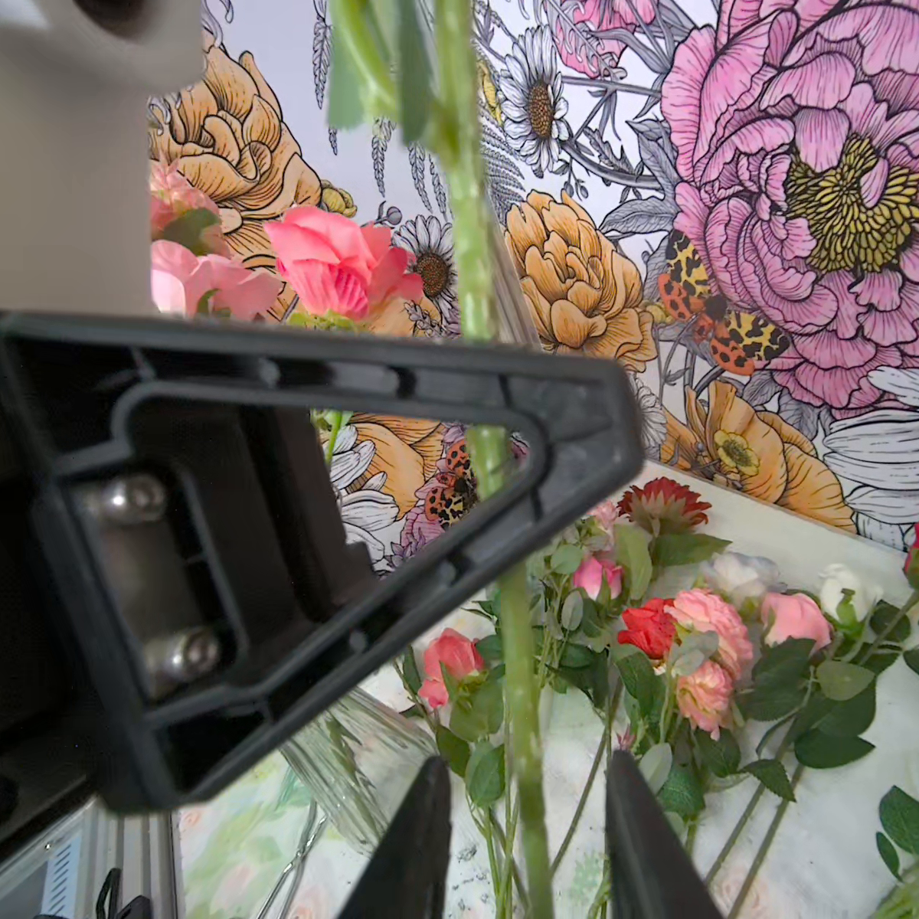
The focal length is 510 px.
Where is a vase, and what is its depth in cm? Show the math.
Location: (356, 754)
Edge pixels: (320, 808), (386, 706)
Apparent size = √((386 − 320)² + (808 − 706)²) = 121 px
Physical size ≈ 9.9 cm
Distance from the camera = focal length × physical size / apparent size = 510 × 9.9 / 121 = 41.7 cm
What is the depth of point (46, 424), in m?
0.07
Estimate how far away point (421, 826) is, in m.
0.07
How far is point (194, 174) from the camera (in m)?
0.55
